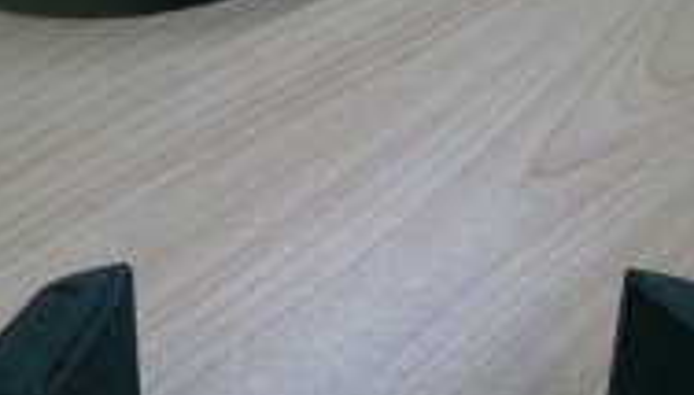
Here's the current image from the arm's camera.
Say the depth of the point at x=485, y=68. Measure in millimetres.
Close to 197 millimetres.
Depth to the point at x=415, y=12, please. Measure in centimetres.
The depth is 21.2 centimetres.
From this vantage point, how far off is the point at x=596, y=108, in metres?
That's 0.188 metres.
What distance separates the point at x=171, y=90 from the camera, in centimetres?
I'd say 18.8 centimetres.
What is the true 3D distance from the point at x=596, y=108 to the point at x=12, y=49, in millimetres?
I'd say 140 millimetres.
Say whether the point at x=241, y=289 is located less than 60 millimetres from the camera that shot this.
no
